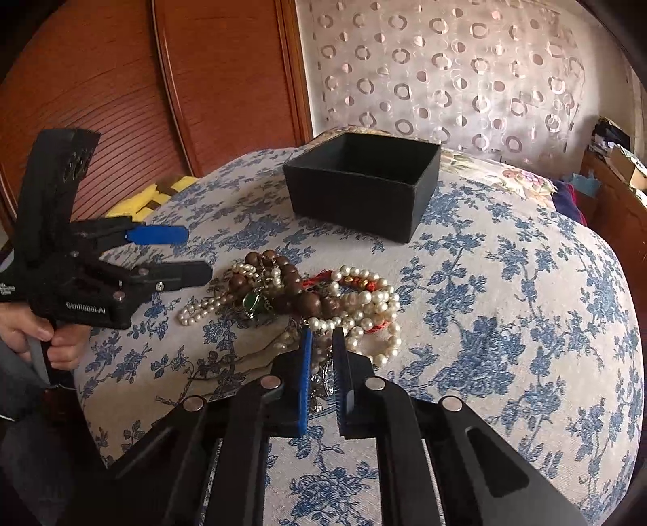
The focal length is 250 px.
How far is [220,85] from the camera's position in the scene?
2.492 ft

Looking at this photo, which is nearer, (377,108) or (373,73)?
(373,73)

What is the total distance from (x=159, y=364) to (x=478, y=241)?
0.292 metres

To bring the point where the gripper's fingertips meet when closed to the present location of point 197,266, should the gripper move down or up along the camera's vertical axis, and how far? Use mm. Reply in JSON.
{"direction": "up", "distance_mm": 41}

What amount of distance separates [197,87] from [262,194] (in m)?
0.829

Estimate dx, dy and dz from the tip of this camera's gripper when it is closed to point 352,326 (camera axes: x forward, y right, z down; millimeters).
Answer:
(20, 18, -4)

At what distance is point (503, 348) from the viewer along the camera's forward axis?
0.418 ft

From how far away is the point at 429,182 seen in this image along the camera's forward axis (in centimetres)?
21.1

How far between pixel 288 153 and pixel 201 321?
13.67 inches

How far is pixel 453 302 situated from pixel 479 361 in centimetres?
4.9

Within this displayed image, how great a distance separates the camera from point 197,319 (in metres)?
0.174

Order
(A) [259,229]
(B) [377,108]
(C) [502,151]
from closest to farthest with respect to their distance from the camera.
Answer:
(A) [259,229], (C) [502,151], (B) [377,108]

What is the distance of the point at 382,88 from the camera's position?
1603 mm

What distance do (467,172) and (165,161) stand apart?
1271 mm

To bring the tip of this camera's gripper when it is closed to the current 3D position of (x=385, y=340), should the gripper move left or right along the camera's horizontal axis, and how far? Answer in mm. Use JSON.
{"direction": "right", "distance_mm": 38}

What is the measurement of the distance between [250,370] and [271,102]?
4.303 feet

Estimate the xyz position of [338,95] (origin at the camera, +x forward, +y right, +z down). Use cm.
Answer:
(182.7, 14.4, -159.9)

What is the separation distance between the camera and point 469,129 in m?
1.477

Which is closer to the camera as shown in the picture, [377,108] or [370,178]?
[370,178]

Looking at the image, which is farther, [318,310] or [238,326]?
[238,326]

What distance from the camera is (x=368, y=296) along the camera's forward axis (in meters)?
0.147

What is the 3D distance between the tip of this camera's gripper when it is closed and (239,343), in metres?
0.065

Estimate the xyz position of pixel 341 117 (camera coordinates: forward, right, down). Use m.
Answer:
(1.972, 0.181, -1.436)

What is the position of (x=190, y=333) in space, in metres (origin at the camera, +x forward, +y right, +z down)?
(0.168, -0.101, 0.046)

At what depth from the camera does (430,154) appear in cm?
24.3

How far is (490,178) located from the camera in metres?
0.885

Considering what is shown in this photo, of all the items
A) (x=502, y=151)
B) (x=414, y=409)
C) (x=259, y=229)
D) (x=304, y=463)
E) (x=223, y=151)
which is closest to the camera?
(x=414, y=409)
